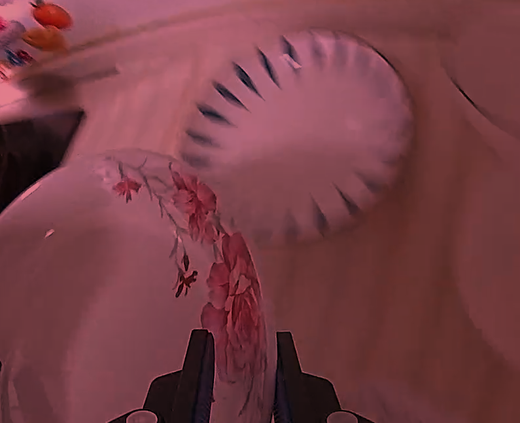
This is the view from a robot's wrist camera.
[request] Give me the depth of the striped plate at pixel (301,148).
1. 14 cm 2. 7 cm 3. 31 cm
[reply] 3
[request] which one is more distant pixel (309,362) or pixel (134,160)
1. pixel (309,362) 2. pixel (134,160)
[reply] 1
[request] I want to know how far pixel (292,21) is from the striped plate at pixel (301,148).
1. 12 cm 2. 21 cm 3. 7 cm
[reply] 1
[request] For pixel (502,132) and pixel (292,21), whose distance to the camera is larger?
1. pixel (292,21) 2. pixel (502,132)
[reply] 1
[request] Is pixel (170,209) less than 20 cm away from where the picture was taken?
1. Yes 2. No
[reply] 1
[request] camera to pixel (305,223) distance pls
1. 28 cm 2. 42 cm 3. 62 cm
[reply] 1
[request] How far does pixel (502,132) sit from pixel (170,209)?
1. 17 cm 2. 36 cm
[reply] 1
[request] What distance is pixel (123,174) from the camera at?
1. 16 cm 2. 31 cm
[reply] 1
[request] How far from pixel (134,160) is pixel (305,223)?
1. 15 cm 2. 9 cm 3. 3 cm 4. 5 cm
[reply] 1
